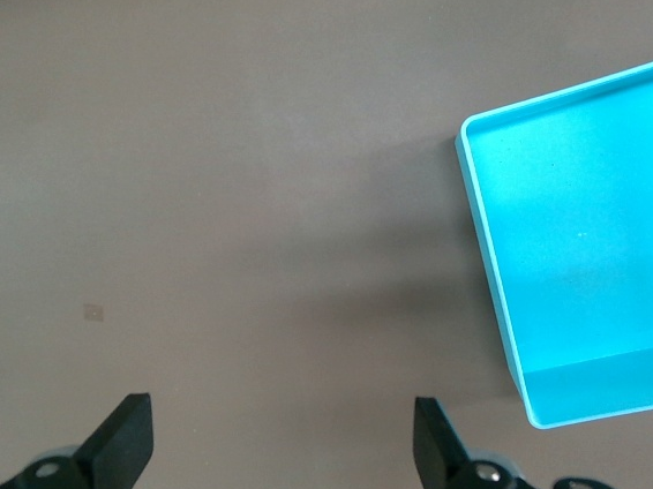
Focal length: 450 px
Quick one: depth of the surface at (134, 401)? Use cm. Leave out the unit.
14.0
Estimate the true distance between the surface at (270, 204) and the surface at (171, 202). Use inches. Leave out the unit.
5.1
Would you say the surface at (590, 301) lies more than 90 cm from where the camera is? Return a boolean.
False
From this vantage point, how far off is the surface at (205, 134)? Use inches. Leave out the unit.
21.6
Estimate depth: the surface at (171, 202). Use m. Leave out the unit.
0.566
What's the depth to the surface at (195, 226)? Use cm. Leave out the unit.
56.7
